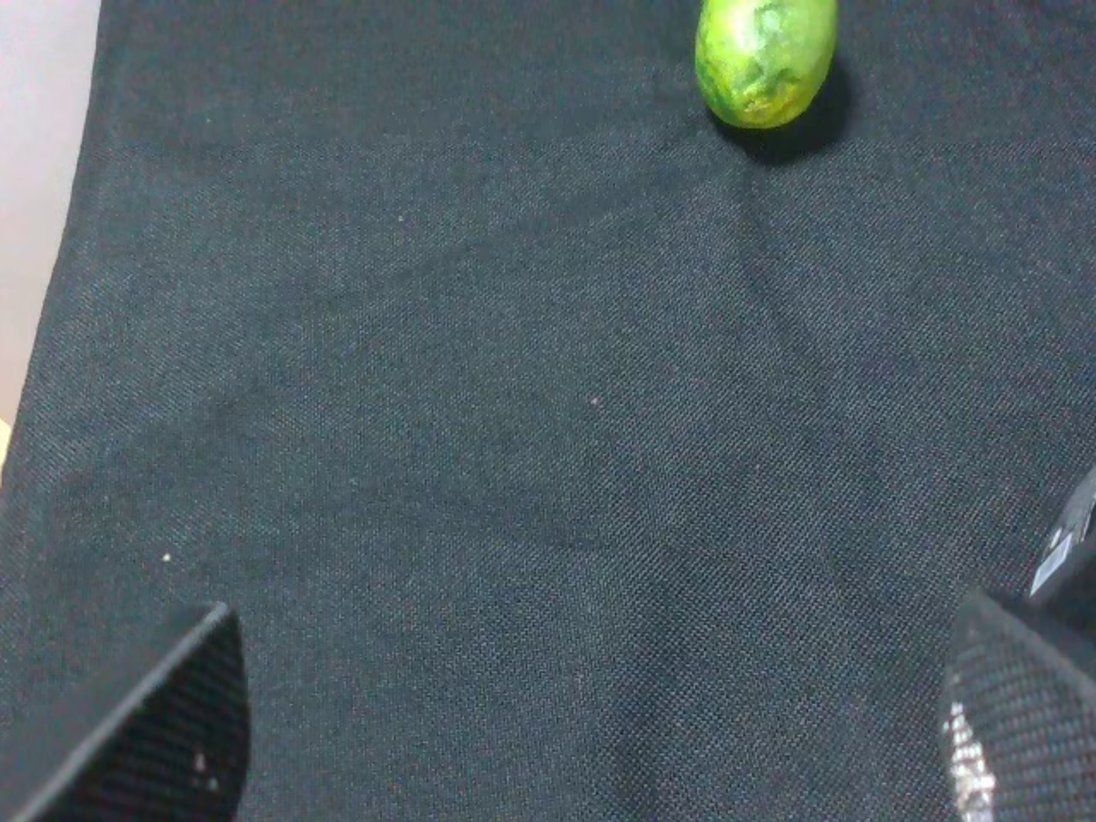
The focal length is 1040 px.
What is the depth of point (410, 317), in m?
0.445
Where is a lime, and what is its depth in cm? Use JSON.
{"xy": [766, 59], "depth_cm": 44.3}
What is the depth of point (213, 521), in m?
0.400
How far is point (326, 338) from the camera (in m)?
0.442
